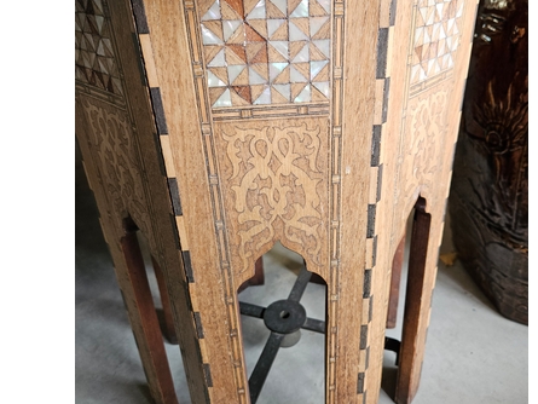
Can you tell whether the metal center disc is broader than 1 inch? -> Yes
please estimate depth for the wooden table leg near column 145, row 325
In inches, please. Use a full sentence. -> The estimated depth of the wooden table leg near column 145, row 325 from the camera is 31.2 inches.
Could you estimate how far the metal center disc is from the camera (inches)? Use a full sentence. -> From the lens, the metal center disc is about 37.2 inches away.
